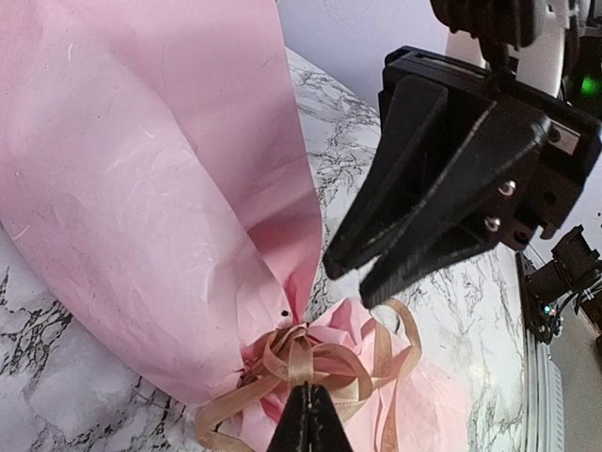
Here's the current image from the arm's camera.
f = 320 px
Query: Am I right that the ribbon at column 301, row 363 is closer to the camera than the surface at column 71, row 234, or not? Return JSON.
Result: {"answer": false}
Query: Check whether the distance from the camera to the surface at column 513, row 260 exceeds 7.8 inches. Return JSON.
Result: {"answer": true}
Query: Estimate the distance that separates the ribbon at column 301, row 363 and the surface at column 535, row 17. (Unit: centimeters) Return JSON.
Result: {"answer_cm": 14.8}
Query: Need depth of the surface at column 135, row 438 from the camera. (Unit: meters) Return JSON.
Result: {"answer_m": 0.116}
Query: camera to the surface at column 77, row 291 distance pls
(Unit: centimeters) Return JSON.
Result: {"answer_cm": 10.7}
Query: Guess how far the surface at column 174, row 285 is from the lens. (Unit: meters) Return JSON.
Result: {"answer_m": 0.106}
